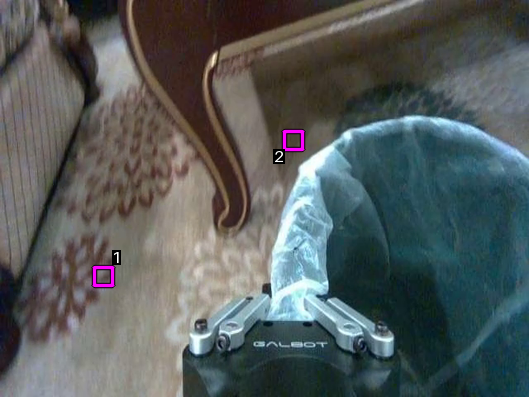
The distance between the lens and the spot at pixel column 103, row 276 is 666 millimeters.
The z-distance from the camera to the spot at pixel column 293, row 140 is 801 millimeters.
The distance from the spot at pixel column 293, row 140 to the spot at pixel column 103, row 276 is 571 millimeters.
